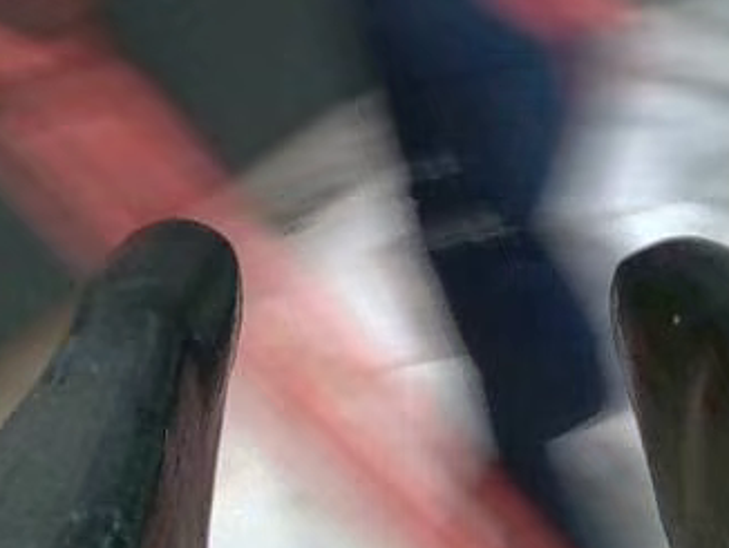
Prompt: Depth to the point at column 68, row 482, please. (Unit: centimetres) No need to be exact.
Response: 6cm.

Prompt: Let me know whether the point at column 631, row 274 is farther from the camera than 4cm.
Response: Yep.

Prompt: Is the point at column 155, row 484 more than 14cm from where the picture was taken?
Response: Nope.

Prompt: What's the distance from my viewpoint to the point at column 36, row 470, in centimetres? No need to be exact.
Response: 6cm.

Prompt: So how far is the point at column 649, row 388 from the point at column 36, row 470, in centimetres? No need to be exact.
Response: 6cm.

Prompt: I'd like the distance from the camera to the point at column 81, row 497. (Unit: centimetres) No need to be exact.
Response: 6cm.

Prompt: Give me the depth of the point at column 649, row 388. (Unit: centimetres) No need to be exact.
Response: 9cm.

